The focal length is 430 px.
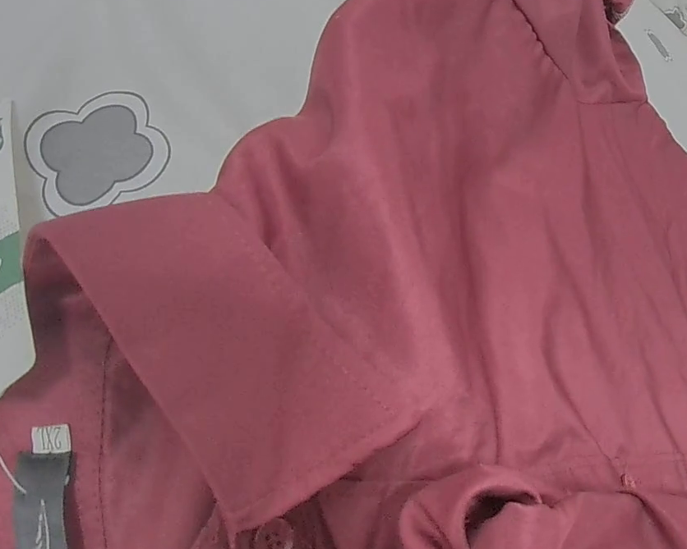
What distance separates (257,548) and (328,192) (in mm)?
90

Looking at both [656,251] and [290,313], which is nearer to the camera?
[290,313]

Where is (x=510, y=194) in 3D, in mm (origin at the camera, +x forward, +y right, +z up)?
(161, 63, 33)

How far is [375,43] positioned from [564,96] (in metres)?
0.119

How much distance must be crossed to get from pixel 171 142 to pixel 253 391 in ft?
0.306

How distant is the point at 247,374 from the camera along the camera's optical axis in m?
0.094

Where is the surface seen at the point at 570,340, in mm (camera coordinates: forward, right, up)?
(153, 90, -24)

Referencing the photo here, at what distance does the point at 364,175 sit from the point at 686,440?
0.209m

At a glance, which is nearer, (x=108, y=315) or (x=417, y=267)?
(x=108, y=315)

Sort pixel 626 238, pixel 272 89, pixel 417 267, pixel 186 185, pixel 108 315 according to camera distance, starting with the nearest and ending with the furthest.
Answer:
pixel 108 315 < pixel 417 267 < pixel 186 185 < pixel 272 89 < pixel 626 238

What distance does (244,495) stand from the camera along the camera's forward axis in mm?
82

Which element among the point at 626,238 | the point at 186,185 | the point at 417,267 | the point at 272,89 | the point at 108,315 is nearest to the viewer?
the point at 108,315

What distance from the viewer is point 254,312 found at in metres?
0.103

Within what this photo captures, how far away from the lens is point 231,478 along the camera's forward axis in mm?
83

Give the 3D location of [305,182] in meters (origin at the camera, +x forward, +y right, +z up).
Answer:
(0.122, -0.011, 0.025)

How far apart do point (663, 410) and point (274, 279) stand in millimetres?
194

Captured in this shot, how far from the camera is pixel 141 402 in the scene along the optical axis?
0.103m

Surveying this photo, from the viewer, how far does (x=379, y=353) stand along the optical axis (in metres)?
0.109

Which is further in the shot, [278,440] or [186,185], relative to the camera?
[186,185]

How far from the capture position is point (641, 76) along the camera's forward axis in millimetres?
229

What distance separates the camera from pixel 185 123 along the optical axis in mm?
149

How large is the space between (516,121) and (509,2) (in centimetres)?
5.3

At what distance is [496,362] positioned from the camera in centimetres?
13.1
